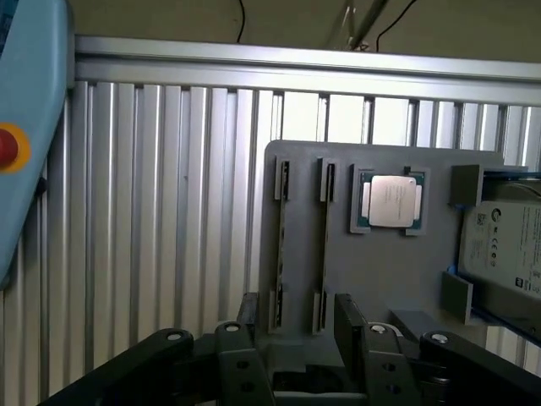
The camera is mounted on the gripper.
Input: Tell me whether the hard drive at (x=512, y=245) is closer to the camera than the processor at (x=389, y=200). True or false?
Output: True.
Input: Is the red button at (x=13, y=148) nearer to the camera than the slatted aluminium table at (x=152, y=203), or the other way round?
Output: red button
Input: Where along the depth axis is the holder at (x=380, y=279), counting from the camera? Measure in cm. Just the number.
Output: 29.1
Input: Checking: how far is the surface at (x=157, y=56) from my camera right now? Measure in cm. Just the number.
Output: 28.0
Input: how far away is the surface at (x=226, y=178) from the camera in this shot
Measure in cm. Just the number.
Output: 29.2
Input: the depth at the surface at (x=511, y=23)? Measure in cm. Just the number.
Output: 110.7
